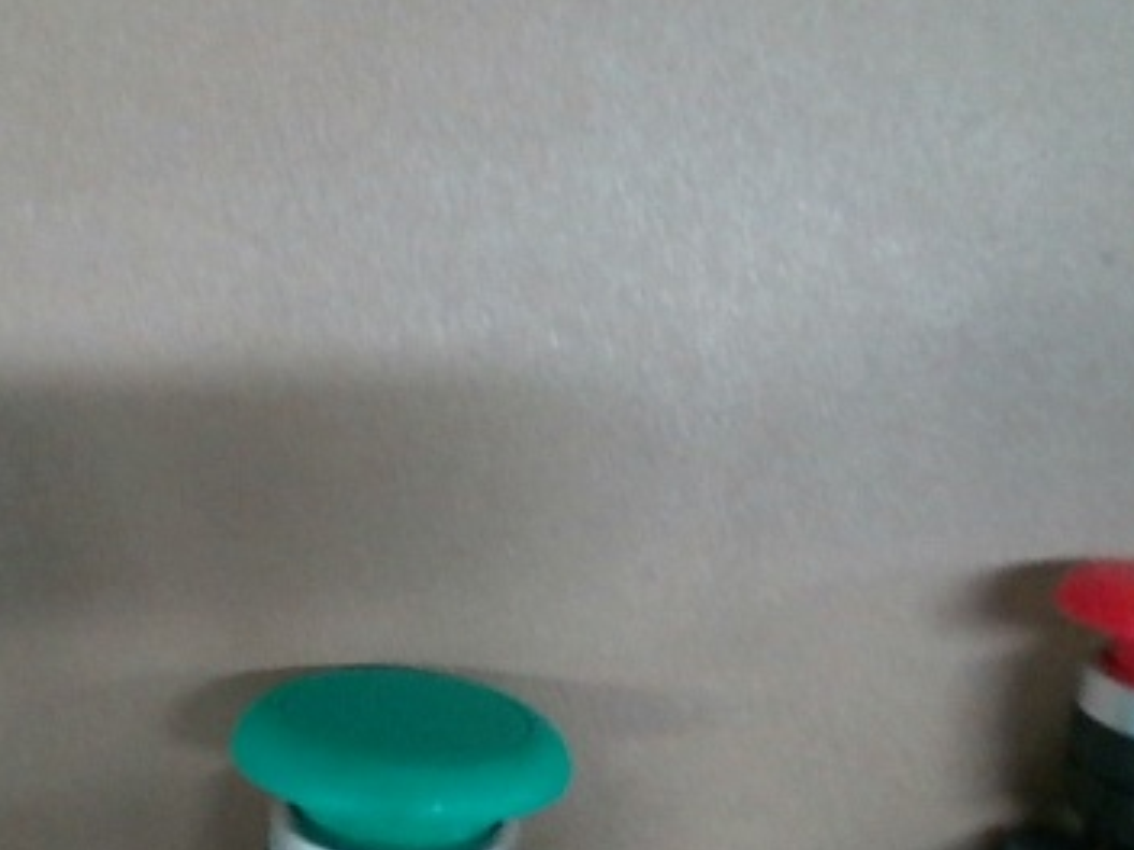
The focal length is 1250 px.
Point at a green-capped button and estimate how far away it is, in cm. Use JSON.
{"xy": [404, 764], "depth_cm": 14.0}
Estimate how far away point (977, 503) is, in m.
0.160
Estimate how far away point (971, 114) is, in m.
0.154
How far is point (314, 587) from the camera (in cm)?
15.6
